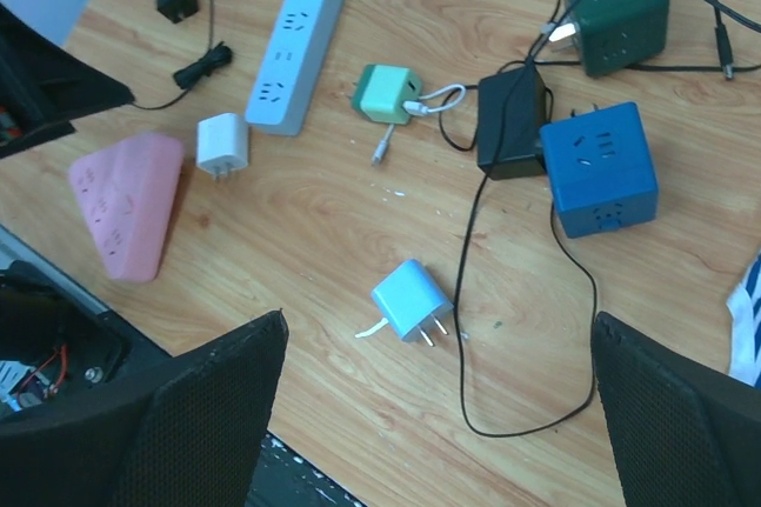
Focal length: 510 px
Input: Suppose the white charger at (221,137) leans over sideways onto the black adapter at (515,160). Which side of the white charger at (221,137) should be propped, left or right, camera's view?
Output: right
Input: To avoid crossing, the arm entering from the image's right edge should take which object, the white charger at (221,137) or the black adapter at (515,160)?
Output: the black adapter
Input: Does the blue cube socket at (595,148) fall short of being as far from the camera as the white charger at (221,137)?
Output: yes
